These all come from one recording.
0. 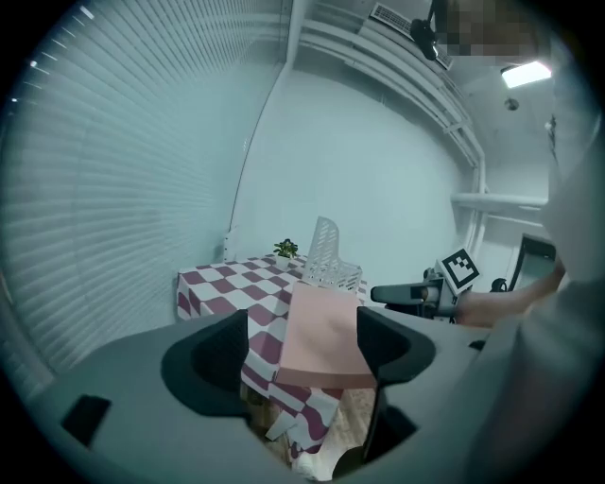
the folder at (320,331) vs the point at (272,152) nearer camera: The folder at (320,331)
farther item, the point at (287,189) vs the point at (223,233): The point at (287,189)
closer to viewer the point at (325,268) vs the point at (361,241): The point at (325,268)
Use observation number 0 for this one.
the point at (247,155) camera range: 0.92 meters
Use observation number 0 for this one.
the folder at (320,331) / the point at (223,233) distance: 0.85 meters
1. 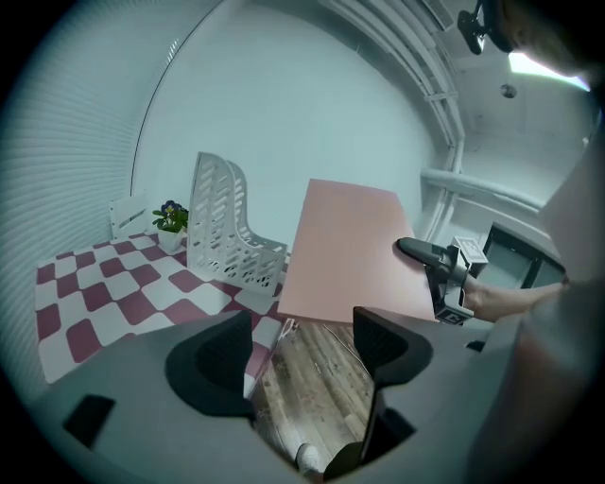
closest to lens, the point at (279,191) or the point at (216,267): The point at (216,267)
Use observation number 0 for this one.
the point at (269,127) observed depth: 0.97 meters
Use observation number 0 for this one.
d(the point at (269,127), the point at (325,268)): 1.18 meters
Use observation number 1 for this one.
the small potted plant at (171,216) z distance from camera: 0.33 meters
